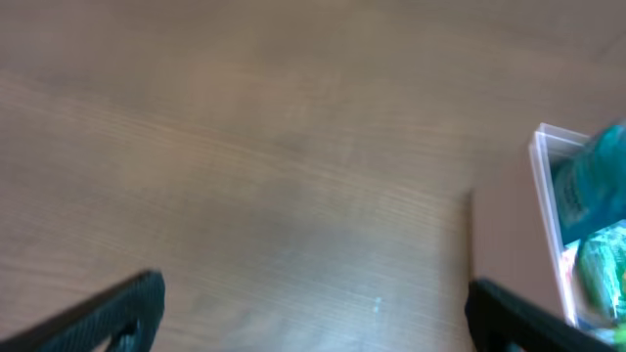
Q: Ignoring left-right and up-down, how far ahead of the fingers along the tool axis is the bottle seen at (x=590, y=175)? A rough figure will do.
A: Approx. 137 millimeters.
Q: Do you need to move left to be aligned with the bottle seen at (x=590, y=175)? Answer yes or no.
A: No.
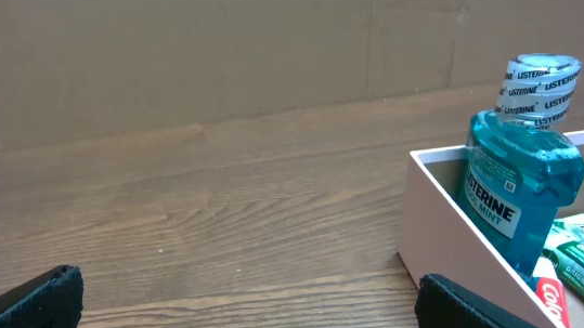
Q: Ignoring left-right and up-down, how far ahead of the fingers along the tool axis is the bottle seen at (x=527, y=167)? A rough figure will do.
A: Approx. 99 millimeters.
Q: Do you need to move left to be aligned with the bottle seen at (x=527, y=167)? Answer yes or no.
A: No.
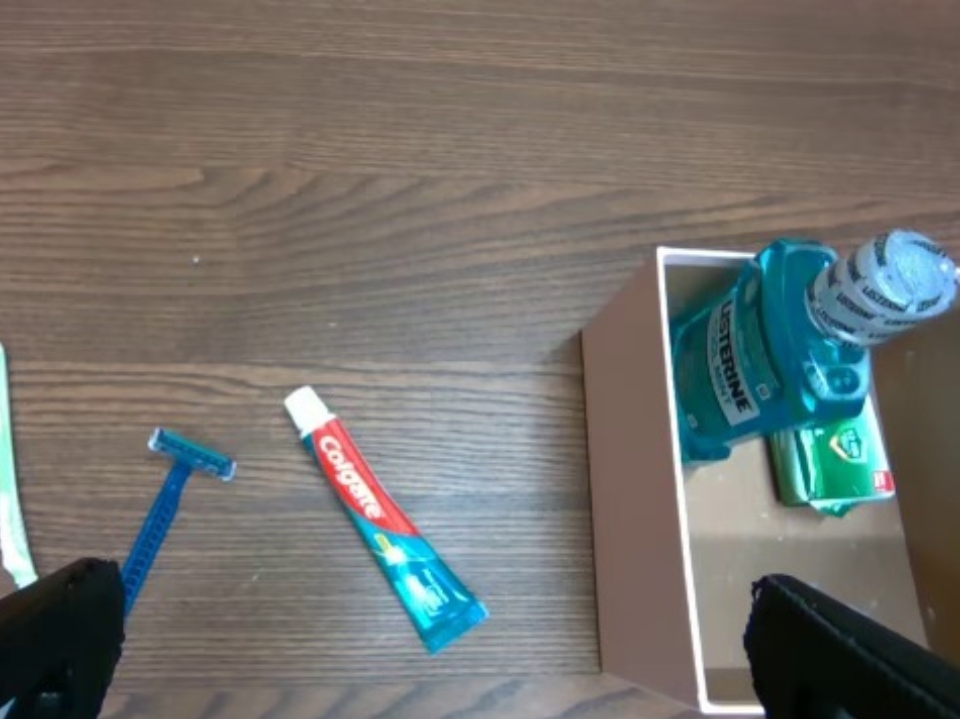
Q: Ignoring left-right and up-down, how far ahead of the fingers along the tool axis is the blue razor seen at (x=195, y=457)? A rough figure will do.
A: Approx. 194 millimeters.
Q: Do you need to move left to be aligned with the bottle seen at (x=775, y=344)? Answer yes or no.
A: No.
